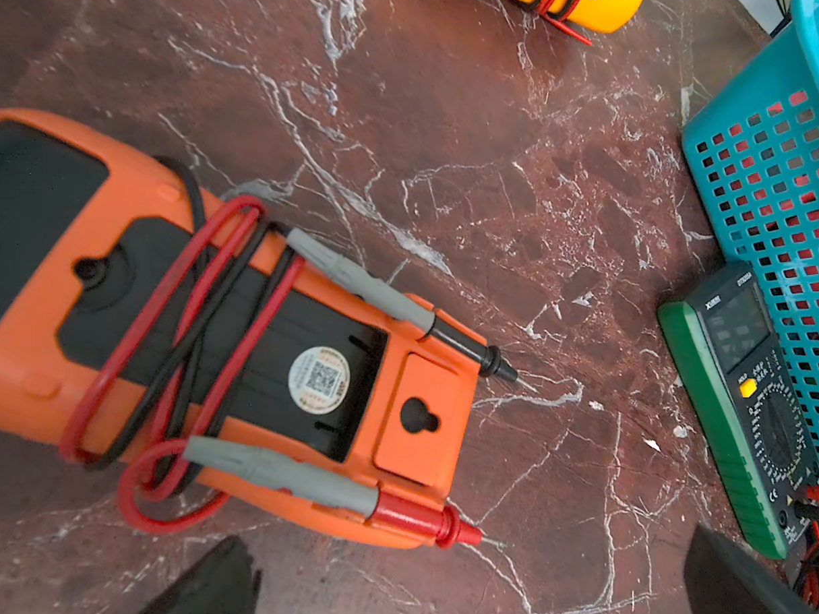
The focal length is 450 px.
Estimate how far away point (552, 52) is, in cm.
28.9
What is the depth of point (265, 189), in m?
0.187
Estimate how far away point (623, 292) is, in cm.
28.5
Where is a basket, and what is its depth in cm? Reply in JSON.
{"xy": [776, 172], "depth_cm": 28.8}
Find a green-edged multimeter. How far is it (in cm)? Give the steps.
Pixel: (722, 341)
Opposite edges: (701, 284), (798, 536)
Apparent size = √((798 - 701)² + (536 - 284)²) = 270 px
True size ≈ 16.7 cm
Depth = focal length × true size / apparent size = 450 × 16.7 / 270 = 27.8 cm
